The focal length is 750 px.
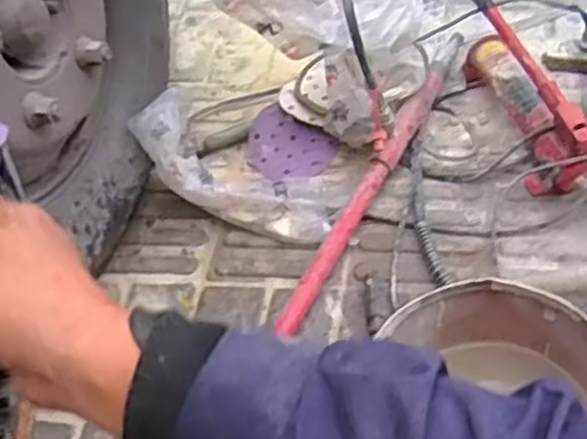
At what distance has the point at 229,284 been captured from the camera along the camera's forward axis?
1.098m

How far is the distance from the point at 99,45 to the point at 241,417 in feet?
2.384

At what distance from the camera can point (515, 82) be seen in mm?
1109

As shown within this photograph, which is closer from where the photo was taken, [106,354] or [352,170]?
[106,354]

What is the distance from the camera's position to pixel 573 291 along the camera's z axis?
91.4 cm

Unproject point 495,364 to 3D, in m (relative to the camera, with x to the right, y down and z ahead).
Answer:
(0.225, 0.163, 0.818)

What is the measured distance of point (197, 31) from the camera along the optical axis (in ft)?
4.751

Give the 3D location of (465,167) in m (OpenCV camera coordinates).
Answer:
(0.265, -0.079, 1.124)

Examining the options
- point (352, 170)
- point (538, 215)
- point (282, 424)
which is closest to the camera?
point (282, 424)

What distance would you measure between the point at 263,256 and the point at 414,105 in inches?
12.81

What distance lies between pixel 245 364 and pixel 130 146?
0.802 m

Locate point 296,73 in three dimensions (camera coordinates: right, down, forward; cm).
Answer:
(0.8, -25.2, 129.6)

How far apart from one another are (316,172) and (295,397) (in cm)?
83.1

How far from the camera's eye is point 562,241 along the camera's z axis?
1016mm

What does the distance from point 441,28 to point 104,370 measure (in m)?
1.067

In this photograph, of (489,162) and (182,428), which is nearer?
(182,428)

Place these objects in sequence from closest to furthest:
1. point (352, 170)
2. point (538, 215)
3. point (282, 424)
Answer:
point (282, 424) → point (538, 215) → point (352, 170)

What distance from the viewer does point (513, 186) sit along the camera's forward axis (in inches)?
42.36

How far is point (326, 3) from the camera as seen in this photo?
1033mm

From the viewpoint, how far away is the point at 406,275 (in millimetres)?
1029

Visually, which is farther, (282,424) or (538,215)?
(538,215)

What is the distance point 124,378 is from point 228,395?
0.054 meters

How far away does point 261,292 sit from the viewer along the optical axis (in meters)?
1.076
